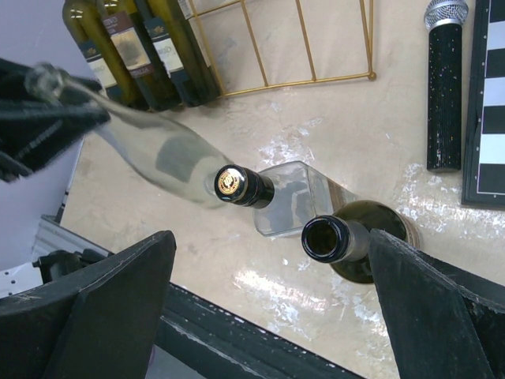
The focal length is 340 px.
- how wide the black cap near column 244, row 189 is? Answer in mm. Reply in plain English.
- Around 26 millimetres, I'd say.
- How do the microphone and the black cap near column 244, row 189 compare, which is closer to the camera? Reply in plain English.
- The black cap is in front.
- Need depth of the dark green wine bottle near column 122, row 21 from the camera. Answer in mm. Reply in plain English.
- That's 543 millimetres.
